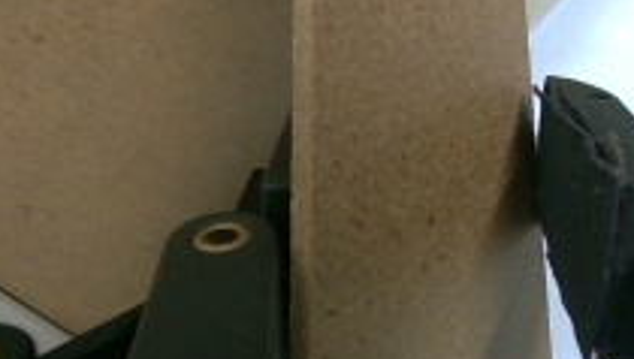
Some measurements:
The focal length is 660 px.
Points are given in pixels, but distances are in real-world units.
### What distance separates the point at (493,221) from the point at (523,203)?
About 0.7 cm

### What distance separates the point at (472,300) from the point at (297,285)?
About 2.5 cm

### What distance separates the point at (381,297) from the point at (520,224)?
About 2.7 cm

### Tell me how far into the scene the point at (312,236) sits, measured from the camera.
About 7.1 cm

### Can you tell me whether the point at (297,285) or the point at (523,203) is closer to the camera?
The point at (297,285)

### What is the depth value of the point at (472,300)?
About 8.4 cm

